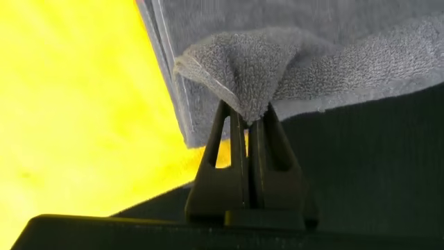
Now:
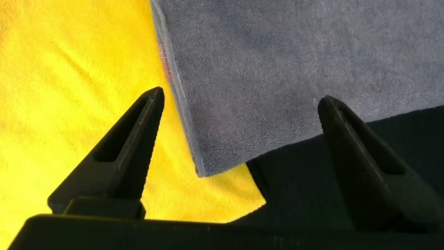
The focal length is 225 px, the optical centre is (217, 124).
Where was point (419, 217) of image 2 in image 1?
on the gripper
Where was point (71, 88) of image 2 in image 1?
[17, 12]
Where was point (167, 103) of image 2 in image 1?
[137, 33]
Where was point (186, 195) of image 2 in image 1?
[164, 141]
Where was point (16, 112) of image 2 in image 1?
out of view
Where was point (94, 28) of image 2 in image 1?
out of view
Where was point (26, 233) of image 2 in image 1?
on the gripper
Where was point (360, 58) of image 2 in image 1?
out of view
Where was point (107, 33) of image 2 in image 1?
out of view
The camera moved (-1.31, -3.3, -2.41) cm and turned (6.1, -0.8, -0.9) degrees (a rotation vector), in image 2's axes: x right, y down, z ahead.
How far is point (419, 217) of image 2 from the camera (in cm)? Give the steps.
Match in image 1: it moves with the camera, so can't triangulate
Depth: about 6.5 cm
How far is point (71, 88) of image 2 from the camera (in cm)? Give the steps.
Match in image 1: (17, 12)
Lens distortion: small
Corrected for the turn = (17, 12) rotated by (-6.1, 0.8, 0.9) degrees = (33, 39)
Parallax in y = 39 - 88 = -49 px
Pixels from centre = 39 - 124 = -85 px
Depth = (focal length * move down - pixels from centre * move ahead) / parallax = (225 * (-3.3) - (-85) * (-2.41)) / (-49) = (-742.5 - 204.85) / (-49) = -947.35 / (-49) = 19.3 cm
